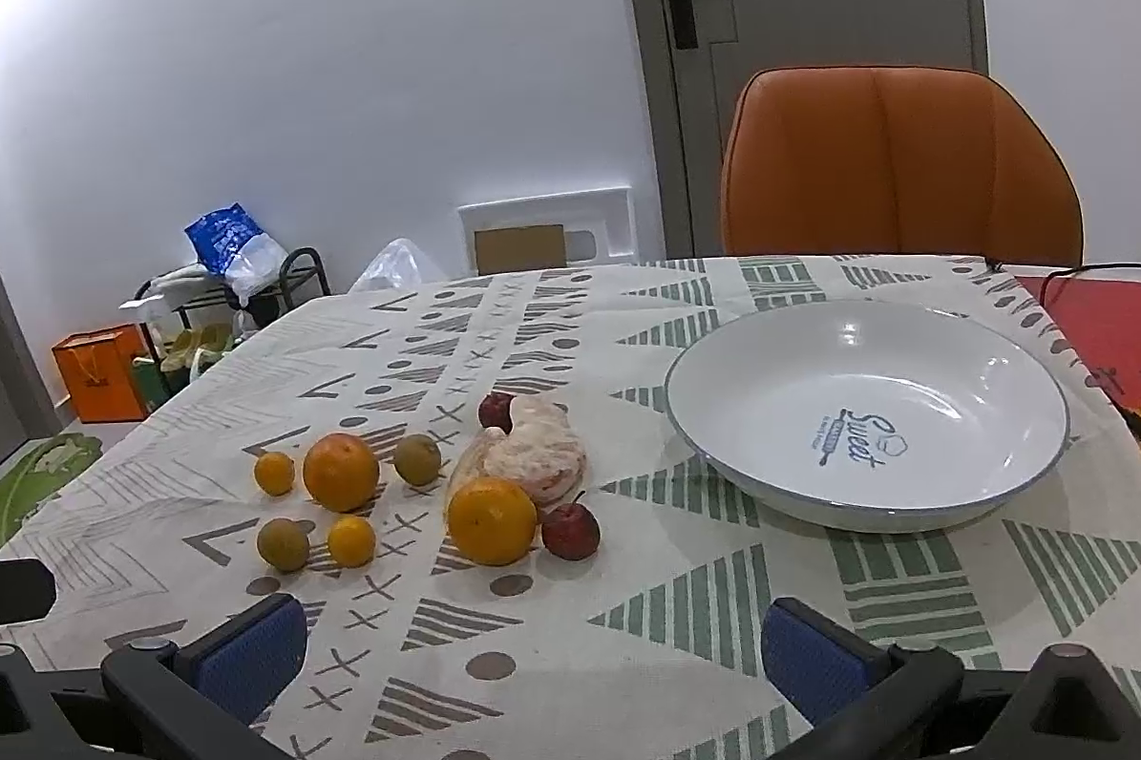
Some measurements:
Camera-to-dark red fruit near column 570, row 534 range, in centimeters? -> 31 centimetres
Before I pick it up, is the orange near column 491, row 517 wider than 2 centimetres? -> Yes
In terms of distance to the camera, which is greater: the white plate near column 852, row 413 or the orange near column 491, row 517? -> The white plate
